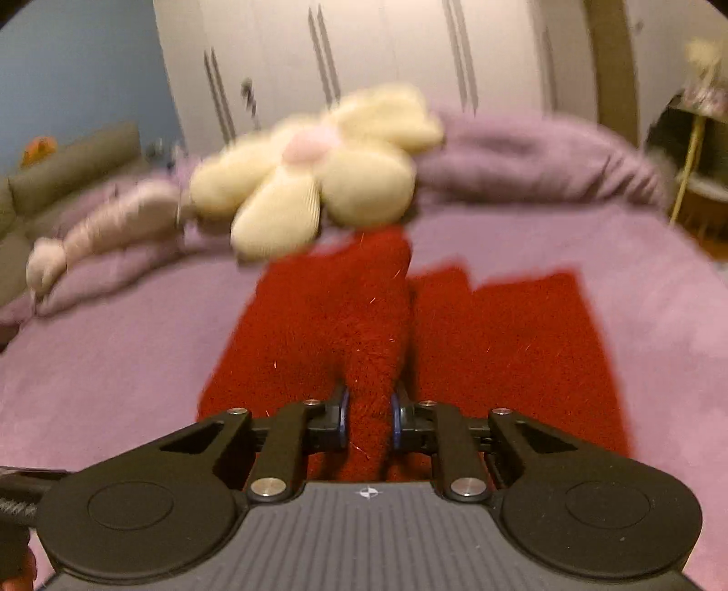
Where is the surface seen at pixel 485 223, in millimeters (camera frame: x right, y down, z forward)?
(178, -131, 492)

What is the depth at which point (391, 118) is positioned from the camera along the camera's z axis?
59.2 cm

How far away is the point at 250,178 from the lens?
60.8 cm

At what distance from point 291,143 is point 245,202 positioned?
181mm

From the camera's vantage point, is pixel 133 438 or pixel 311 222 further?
pixel 311 222

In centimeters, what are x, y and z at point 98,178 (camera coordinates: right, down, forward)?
(-139.7, -66.9, 124.1)

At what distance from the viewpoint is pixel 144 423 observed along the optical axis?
0.285m

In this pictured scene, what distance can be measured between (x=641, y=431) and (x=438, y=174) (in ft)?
1.639

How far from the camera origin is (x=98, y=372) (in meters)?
0.384

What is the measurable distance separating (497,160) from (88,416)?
0.726 m

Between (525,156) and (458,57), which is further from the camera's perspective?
(458,57)

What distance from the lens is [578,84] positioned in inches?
95.57

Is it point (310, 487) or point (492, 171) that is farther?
point (492, 171)

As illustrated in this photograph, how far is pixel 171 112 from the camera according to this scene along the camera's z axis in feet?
6.355

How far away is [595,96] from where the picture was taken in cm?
244.5

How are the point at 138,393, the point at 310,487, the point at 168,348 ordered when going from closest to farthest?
1. the point at 310,487
2. the point at 138,393
3. the point at 168,348

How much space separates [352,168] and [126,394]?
47.8cm

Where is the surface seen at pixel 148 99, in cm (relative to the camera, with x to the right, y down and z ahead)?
(-158.7, -150.3, 170.3)

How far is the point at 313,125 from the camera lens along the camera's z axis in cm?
73.9

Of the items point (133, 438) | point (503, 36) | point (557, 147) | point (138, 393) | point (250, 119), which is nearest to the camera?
point (133, 438)

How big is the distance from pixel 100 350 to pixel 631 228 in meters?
0.870

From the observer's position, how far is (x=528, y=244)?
1.350ft

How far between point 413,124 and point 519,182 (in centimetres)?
22.6
